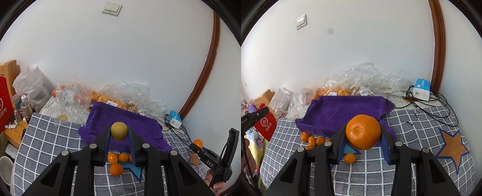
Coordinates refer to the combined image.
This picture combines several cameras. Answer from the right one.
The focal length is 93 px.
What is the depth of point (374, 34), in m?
0.385
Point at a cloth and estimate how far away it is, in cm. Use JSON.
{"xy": [343, 110], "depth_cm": 40.7}
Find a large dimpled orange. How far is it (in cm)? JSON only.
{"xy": [363, 132], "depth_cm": 9.1}
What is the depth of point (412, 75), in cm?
49.3
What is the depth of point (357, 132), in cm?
9.2
